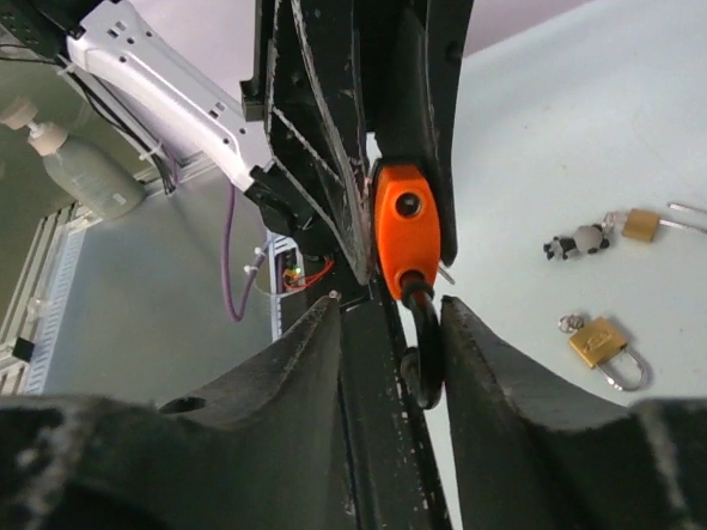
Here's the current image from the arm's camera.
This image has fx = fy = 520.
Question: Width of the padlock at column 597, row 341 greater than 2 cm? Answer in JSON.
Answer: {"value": true}

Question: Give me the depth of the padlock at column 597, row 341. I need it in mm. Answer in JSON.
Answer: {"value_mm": 425}

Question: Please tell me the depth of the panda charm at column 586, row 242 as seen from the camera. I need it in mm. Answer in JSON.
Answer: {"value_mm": 482}

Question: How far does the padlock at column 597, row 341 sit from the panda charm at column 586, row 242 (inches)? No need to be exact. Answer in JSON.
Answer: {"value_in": 4}

